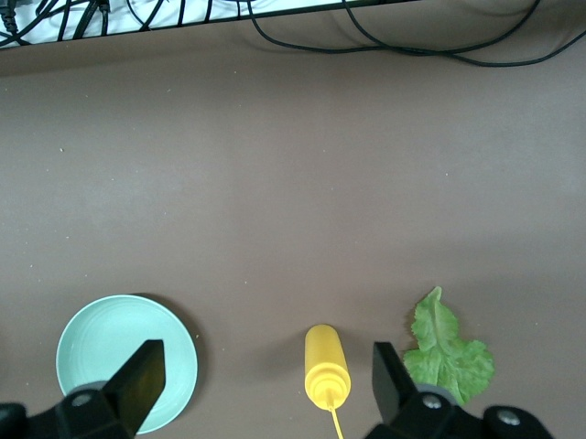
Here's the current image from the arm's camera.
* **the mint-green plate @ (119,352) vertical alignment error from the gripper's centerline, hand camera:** 16.9 cm down.
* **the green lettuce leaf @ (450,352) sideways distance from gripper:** 22.6 cm to the right.
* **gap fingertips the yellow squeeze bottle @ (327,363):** 22.8 cm.
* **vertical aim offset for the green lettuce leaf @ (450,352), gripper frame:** 15.7 cm down.
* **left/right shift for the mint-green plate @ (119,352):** 24.0 cm to the left.
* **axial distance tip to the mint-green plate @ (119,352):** 32.9 cm.
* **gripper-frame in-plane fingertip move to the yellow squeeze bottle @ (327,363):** 4.6 cm to the right / 11.2 cm down.
